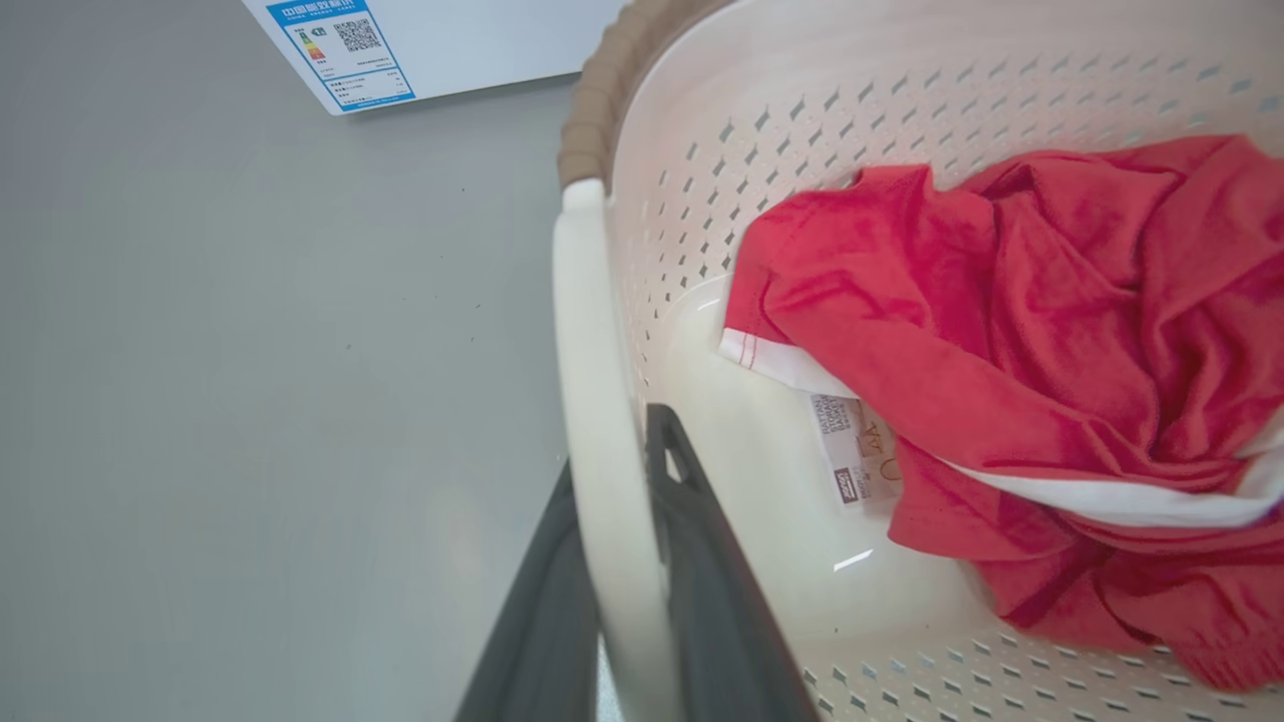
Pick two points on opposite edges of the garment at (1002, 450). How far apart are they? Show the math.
Physical span ≈ 18.8 cm
Endpoints: (1002, 162), (1002, 617)
Span in pixels = 617 - 162 = 455 px
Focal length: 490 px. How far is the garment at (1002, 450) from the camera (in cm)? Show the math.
Depth = focal length · physical span / span in pixels = 490 · 18.8 / 455 = 20.2 cm
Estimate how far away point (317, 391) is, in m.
0.230
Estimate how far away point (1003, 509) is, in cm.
18.2
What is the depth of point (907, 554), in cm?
21.5
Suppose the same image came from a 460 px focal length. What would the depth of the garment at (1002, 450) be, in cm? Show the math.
Depth = focal length · physical span / span in pixels = 460 · 18.8 / 455 = 19.0 cm
